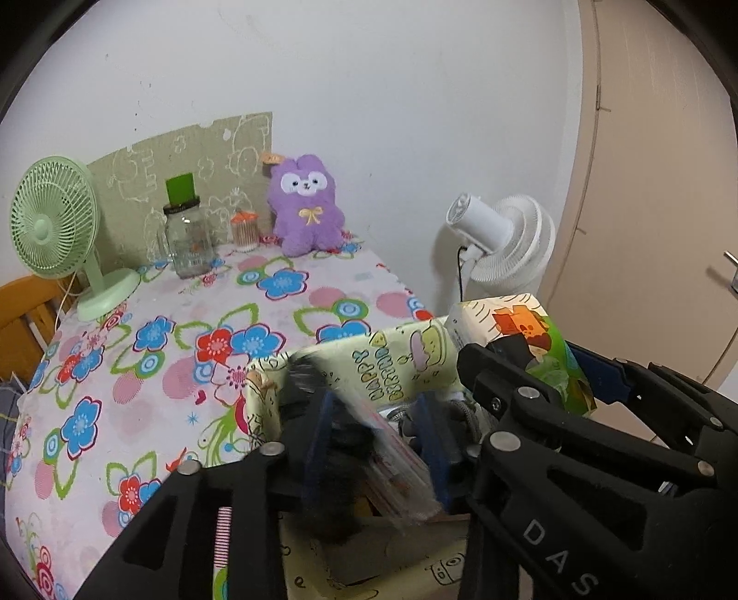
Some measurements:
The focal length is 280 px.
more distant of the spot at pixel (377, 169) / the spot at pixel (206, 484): The spot at pixel (377, 169)
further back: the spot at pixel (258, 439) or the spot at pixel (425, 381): The spot at pixel (425, 381)
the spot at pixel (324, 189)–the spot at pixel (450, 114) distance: 0.418 m
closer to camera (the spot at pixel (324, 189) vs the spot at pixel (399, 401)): The spot at pixel (399, 401)
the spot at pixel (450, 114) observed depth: 0.572 m
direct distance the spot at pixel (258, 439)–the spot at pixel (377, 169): 0.646 m
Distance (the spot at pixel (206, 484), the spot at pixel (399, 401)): 0.188 m
